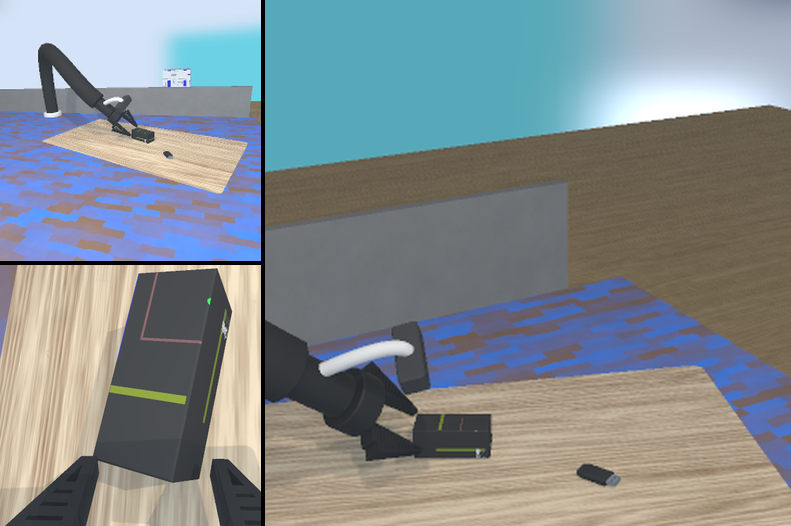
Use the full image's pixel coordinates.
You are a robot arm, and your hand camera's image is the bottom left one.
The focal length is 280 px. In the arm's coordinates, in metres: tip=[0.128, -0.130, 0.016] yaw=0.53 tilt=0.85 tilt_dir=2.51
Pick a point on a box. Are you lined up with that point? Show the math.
Box: pixel (166, 375)
Spot straight below the gripper: (178, 466)
Offset right in the picture ≈ 0.008 m, after correcting for the viewing angle (in raw pixels, the point is left of the landing spot)
Offset up in the picture ≈ 0.031 m
Picture right, in the arm's axes = (cos(yaw), sin(yaw)) = (cos(0.53), sin(0.53)) = (0.863, 0.506)
Picture up, in the arm's axes = (-sin(yaw), cos(yaw)) = (-0.506, 0.863)
Move = offset right × picture right + offset up × picture up = 0.008 × (0.863, 0.506) + 0.031 × (-0.506, 0.863) = (-0.009, 0.031) m
Goal = tip + move = (0.128, -0.130) + (-0.009, 0.031) = (0.119, -0.099) m
Length of the move = √((-0.009)² + 0.031²) = 0.032 m
Lined up (within 0.02 m)? 0.032 ≥ 0.02, so no
